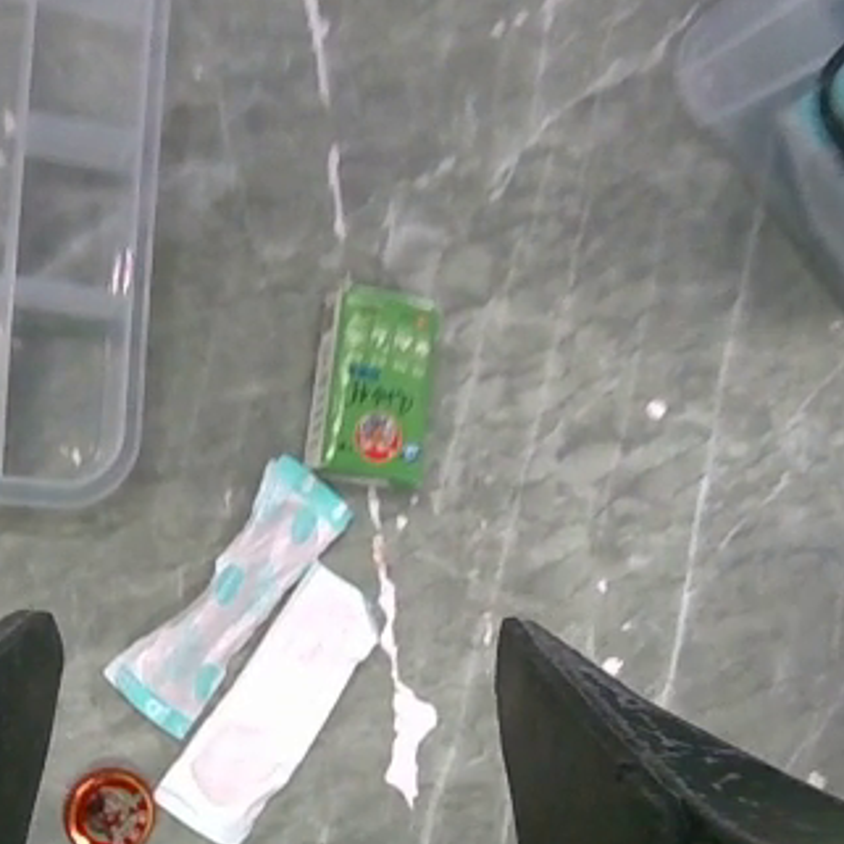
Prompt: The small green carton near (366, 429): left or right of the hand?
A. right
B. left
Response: A. right

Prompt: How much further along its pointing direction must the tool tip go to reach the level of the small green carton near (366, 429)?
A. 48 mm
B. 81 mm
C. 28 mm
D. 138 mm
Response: D. 138 mm

